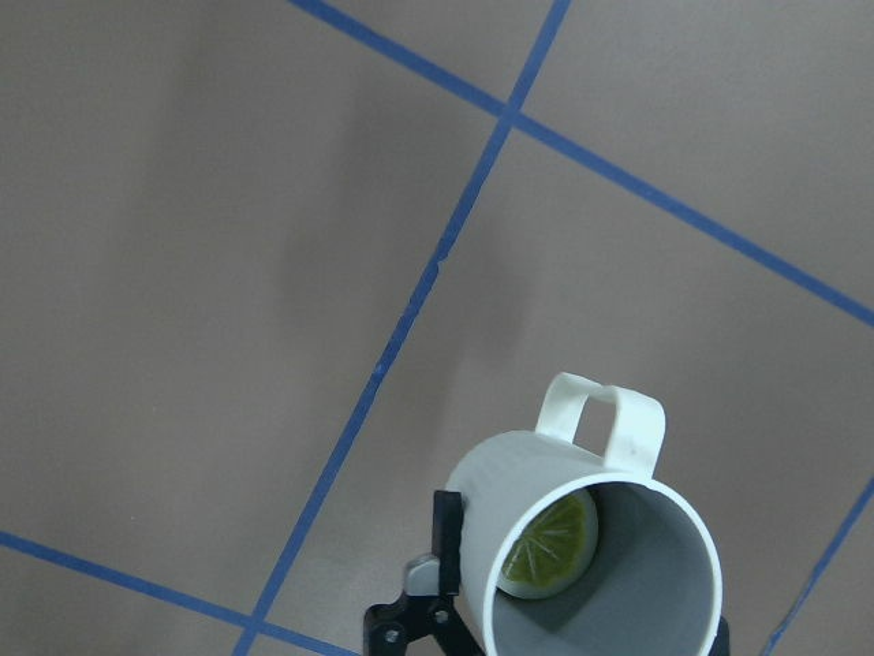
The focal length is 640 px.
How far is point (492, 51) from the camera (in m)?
0.397
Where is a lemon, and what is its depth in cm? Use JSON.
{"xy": [553, 550], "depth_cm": 25.8}
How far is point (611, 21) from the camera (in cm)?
40.1
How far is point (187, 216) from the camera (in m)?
0.396
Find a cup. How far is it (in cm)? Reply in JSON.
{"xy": [647, 597], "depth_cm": 23.2}
